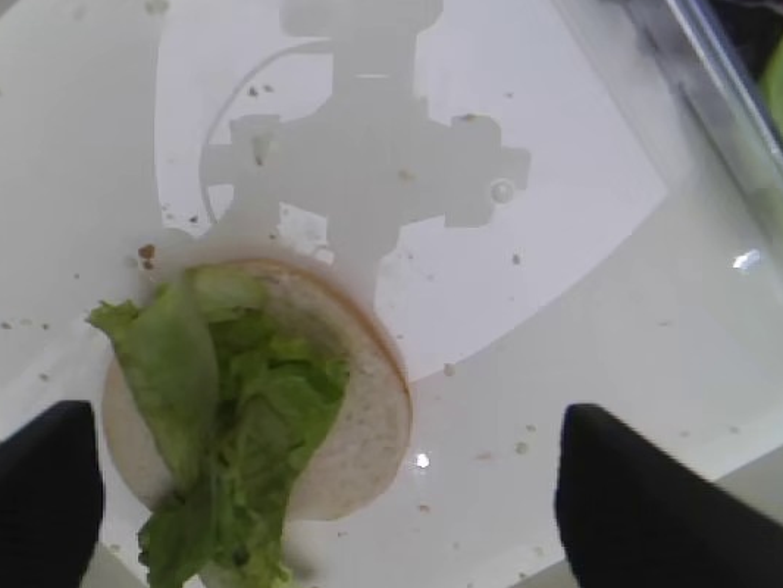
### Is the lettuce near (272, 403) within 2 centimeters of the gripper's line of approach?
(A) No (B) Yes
A

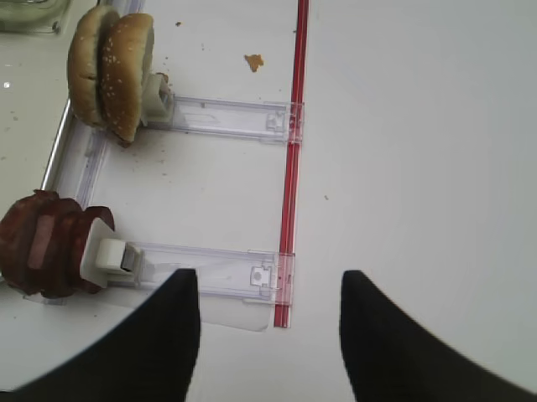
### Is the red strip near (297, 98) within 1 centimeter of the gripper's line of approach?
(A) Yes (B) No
B

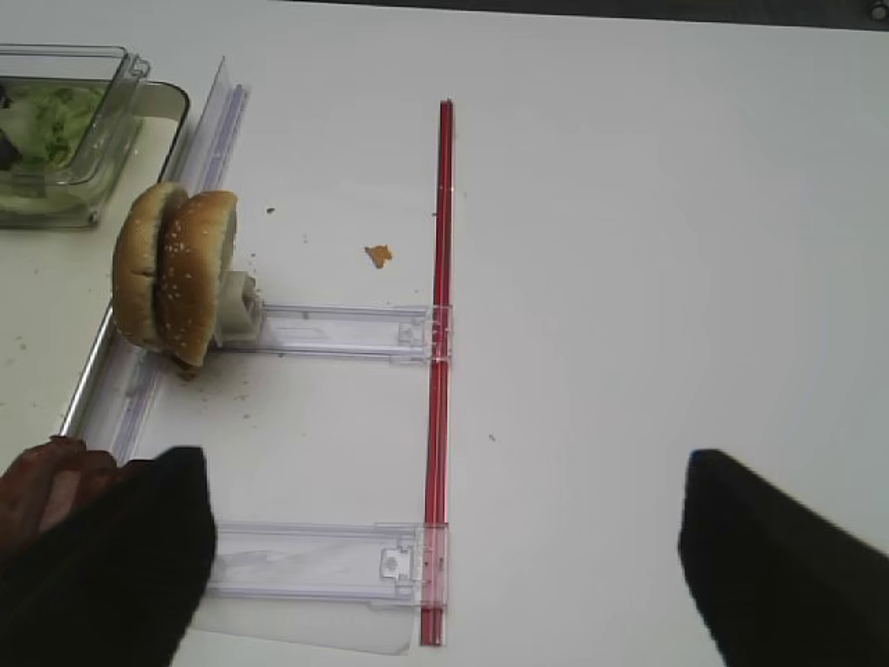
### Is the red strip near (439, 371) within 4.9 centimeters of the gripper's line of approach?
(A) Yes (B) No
B

